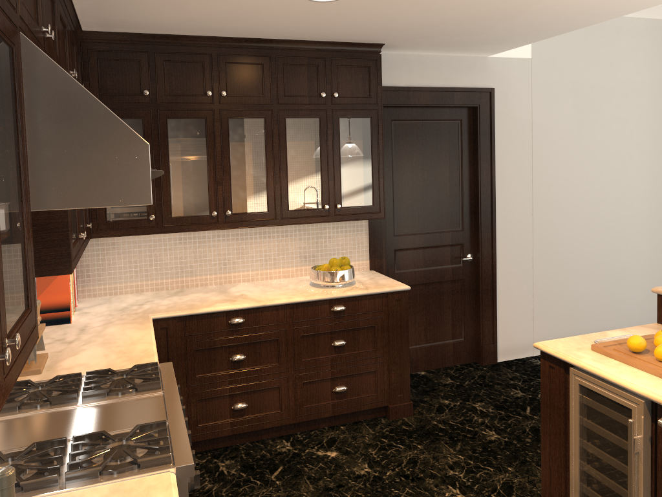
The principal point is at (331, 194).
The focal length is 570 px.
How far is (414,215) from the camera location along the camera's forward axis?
15.3 ft

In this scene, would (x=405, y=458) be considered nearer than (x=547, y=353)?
No

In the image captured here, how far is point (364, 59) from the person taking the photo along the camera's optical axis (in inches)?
159

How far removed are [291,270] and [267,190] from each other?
2.36 feet

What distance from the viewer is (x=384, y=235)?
14.7ft

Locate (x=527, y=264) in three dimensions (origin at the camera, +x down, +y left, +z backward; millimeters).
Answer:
(607, -1712, -4963)

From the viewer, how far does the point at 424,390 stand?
4.36 metres

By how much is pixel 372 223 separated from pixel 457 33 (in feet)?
5.03

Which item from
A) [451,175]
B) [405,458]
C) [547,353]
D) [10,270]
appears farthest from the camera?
[451,175]

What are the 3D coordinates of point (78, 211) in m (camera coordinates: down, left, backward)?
(0.08, 1.23, -2.77)

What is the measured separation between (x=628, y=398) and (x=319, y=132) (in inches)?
97.3

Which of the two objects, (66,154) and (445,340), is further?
(445,340)

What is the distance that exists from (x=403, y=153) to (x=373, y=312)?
1.40 metres

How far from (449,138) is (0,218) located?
3993mm

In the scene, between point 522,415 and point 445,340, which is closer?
point 522,415

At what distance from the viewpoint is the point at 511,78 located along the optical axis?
15.8 ft

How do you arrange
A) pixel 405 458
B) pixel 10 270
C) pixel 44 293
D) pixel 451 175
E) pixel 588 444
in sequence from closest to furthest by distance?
pixel 10 270
pixel 588 444
pixel 44 293
pixel 405 458
pixel 451 175

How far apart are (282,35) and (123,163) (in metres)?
2.39

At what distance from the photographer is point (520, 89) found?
4.85 metres

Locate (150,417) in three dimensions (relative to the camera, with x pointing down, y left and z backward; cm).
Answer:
(77, 62, -197)

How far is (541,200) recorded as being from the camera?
16.3ft

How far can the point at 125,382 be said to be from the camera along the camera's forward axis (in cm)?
227

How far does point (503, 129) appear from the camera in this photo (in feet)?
15.8
